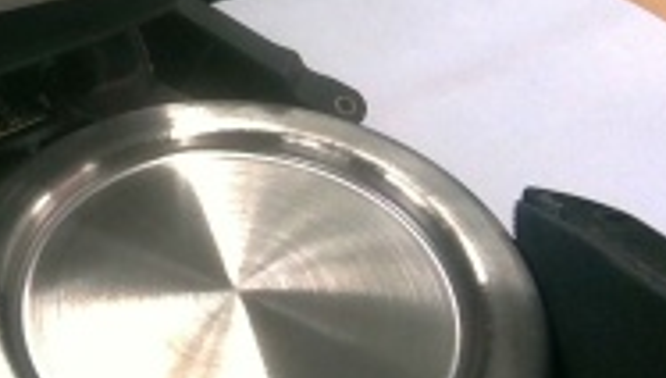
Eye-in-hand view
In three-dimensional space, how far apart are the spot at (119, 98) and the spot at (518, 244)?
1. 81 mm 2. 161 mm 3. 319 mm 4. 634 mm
1. 81 mm
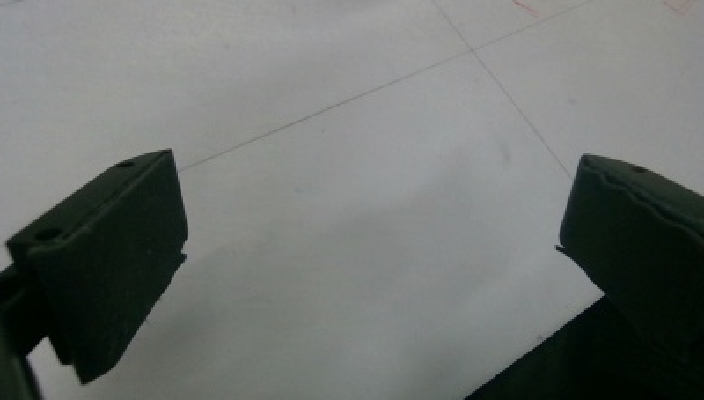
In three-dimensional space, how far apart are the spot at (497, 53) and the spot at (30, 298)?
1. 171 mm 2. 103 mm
1. 171 mm
